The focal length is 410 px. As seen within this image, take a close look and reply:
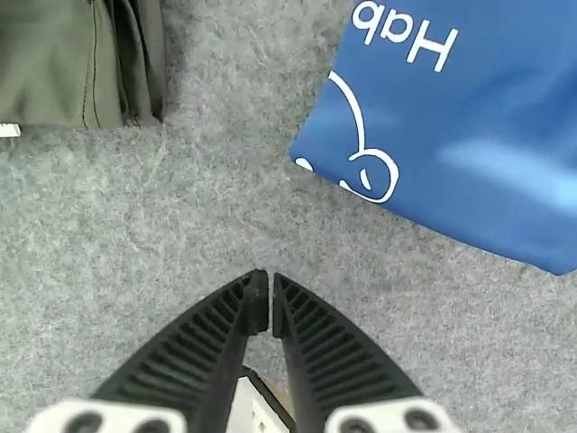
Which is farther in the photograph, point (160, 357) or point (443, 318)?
point (443, 318)

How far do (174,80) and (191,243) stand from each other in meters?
0.094

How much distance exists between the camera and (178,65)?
23.0cm

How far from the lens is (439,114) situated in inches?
7.53

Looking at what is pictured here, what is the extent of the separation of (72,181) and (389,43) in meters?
0.187

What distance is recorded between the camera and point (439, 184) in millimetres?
194

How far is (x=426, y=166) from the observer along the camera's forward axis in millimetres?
193

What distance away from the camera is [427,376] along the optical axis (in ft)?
0.893

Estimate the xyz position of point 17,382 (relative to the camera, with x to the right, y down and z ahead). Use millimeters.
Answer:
(-171, 101, 247)

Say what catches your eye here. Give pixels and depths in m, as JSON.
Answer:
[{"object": "blue shirt", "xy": [469, 135], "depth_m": 0.189}]

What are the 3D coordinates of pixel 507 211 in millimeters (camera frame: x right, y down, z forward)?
(98, -3, 191)

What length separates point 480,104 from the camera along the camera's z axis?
188mm

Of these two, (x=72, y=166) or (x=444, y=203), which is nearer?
(x=444, y=203)

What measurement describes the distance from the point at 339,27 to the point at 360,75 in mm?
56

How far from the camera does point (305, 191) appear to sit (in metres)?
0.247

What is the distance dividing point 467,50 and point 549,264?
111 mm

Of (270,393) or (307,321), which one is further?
(270,393)

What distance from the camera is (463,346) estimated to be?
0.891 feet
